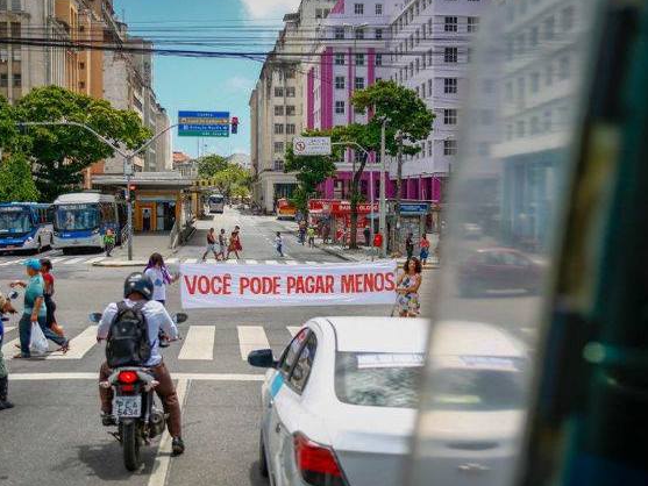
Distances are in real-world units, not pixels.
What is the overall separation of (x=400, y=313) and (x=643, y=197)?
1256 centimetres

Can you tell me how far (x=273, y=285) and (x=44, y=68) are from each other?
62.5 m

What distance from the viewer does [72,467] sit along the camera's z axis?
6571 mm

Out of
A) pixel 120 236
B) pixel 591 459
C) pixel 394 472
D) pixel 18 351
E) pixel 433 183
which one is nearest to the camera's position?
pixel 591 459

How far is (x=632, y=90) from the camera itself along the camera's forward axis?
3.40ft

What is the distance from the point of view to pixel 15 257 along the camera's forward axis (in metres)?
43.3

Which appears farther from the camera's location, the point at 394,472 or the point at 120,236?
the point at 120,236

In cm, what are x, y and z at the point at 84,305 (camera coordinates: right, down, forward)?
(-617, 160, 2027)

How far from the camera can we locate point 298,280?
17.2 meters

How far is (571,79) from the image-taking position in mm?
1155

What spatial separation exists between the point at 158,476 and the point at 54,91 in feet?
195

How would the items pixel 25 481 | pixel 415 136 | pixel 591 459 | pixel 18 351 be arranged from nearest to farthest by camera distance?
pixel 591 459
pixel 25 481
pixel 18 351
pixel 415 136

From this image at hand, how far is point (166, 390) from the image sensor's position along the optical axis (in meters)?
6.81

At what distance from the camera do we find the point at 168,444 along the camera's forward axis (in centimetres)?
730

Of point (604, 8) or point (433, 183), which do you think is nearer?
point (604, 8)

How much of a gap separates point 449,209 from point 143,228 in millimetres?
65700

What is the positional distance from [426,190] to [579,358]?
70.4 metres

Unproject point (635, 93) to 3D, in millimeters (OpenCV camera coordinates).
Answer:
(402, -193, 1033)

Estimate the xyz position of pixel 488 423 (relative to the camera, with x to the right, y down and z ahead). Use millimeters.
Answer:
(264, 292, 1283)

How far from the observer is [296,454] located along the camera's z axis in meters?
4.28

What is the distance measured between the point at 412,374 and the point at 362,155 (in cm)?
4898

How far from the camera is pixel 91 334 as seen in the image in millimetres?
14744

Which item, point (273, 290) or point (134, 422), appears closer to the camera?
point (134, 422)
